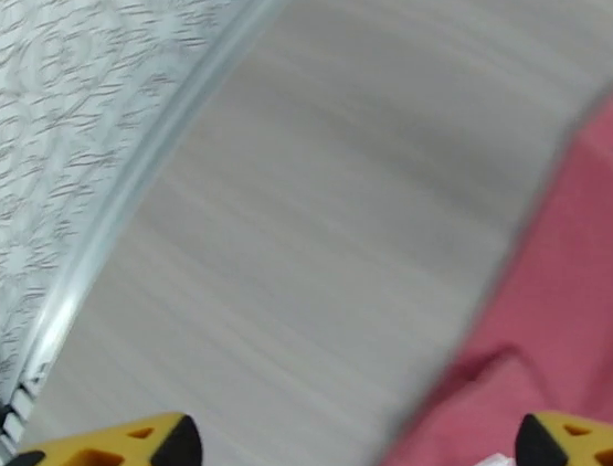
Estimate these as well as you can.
Depth of the point at (83, 426) from the viewer? Answer in a sentence.
=> The camera is separated from the point at (83, 426) by 28.3 cm.
How far is the point at (192, 464) from where the picture was taken? Answer in a sentence.
=> Measured from the camera, the point at (192, 464) is 9.0 cm away.
Which is farther from the spot the photo was taken from, the point at (578, 451) or the point at (236, 31)? Answer in a sentence.
=> Of the two, the point at (578, 451) and the point at (236, 31), the farther is the point at (236, 31).
When you look at this photo, can you tell me which of the two, the point at (30, 8) or the point at (508, 29), is positioned farther away from the camera that took it? Answer in a sentence.
=> Of the point at (30, 8) and the point at (508, 29), the more remote from the camera is the point at (508, 29).
What's the length of the vector from the point at (337, 413) to the point at (192, 464)? Answer in a sentence.
=> The point at (192, 464) lies at a distance from the point at (337, 413) of about 18.3 cm.
